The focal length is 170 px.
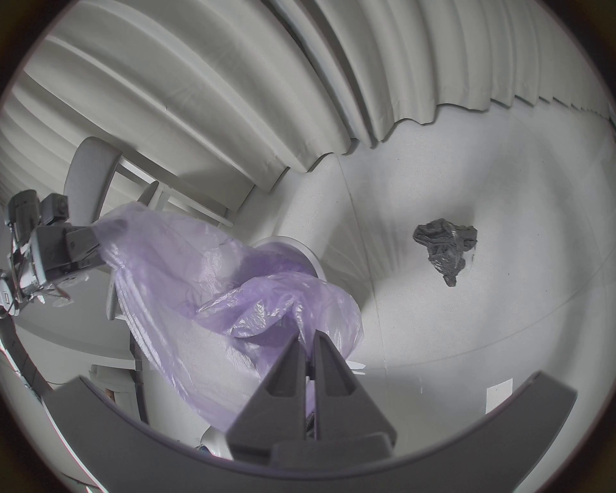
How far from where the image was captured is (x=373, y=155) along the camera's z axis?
0.52 m

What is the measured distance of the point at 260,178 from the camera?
2.196 feet

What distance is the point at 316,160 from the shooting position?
62.4cm

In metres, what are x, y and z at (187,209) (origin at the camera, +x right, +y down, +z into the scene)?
(-0.597, -0.184, 0.700)

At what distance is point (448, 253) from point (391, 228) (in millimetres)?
192

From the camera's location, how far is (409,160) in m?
0.44

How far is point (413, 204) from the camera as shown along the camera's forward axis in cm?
40.0

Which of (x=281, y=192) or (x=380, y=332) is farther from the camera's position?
(x=281, y=192)

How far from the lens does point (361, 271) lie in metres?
0.42

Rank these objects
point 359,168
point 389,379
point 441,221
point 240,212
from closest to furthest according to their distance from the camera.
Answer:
1. point 441,221
2. point 389,379
3. point 359,168
4. point 240,212

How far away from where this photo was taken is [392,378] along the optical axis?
292 millimetres

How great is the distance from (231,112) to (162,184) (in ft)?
1.23

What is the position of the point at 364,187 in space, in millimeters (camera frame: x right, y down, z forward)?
(181, -190, 499)

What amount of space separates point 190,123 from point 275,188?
1.443 feet

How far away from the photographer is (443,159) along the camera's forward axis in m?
0.38

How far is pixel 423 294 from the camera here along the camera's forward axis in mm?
324

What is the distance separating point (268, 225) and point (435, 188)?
1.987ft

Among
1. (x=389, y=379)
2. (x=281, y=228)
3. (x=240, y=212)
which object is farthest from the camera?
(x=240, y=212)

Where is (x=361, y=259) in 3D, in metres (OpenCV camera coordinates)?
(0.143, 0.033, 0.434)

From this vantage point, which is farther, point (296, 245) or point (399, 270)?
point (399, 270)

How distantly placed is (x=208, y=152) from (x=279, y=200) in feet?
1.25

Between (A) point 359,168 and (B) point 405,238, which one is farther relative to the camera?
(A) point 359,168

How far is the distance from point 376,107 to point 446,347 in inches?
26.16
